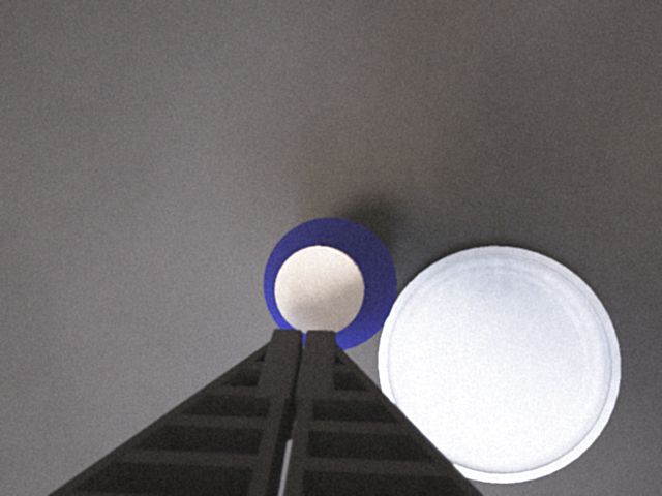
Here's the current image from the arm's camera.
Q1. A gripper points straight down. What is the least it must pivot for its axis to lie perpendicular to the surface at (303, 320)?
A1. 0°

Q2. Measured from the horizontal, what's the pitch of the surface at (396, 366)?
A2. 22°

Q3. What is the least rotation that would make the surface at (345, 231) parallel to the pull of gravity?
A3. 31°

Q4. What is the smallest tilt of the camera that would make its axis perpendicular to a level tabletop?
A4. 5°

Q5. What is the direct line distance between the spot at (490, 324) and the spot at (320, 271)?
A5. 6 inches

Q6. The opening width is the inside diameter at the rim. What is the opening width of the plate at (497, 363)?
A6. 5 inches

